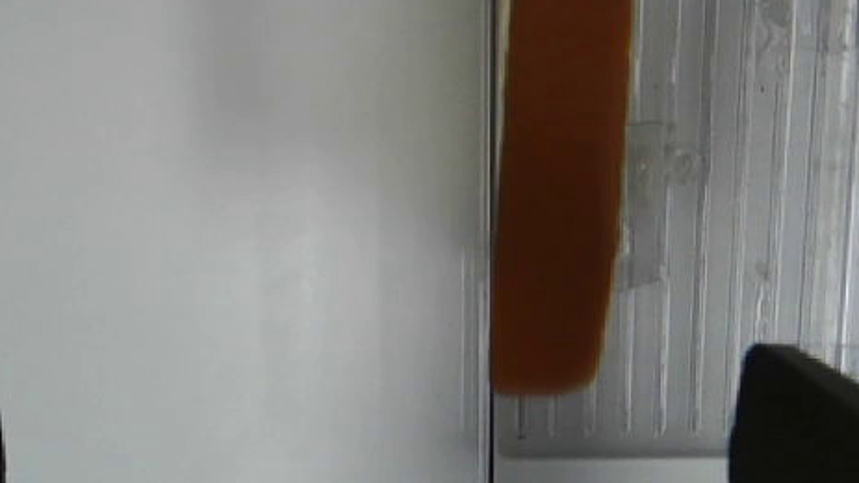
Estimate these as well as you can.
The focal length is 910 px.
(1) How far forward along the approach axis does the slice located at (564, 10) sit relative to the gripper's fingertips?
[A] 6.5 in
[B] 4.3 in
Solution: B
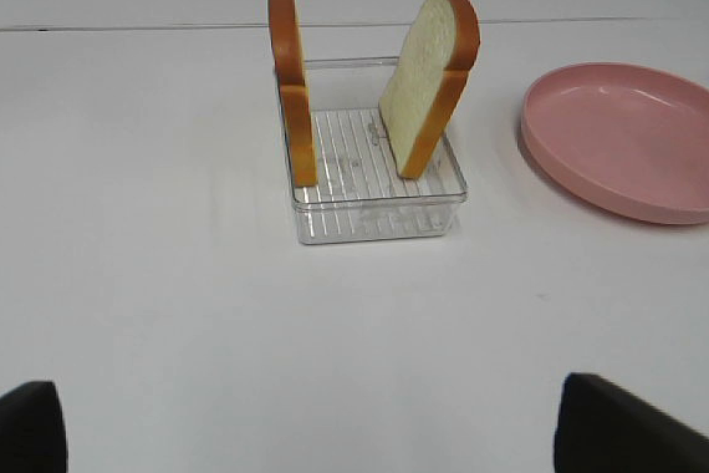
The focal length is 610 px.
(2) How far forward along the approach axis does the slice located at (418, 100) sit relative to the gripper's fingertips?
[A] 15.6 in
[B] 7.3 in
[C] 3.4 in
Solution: A
